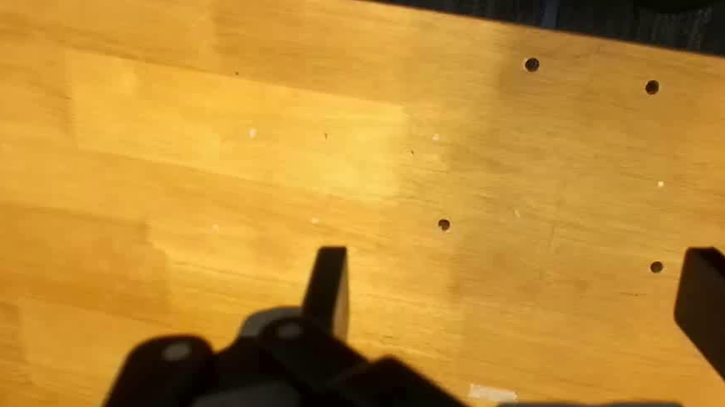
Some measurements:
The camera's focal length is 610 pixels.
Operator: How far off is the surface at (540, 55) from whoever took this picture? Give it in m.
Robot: 0.414 m.
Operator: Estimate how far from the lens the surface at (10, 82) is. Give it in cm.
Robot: 52.3 cm.
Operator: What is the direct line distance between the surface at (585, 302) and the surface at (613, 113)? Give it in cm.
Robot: 14.6 cm.
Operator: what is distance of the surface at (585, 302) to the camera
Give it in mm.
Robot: 459 mm.
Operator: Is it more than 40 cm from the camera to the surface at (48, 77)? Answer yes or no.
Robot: Yes.
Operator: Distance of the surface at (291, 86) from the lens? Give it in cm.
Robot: 46.5 cm.
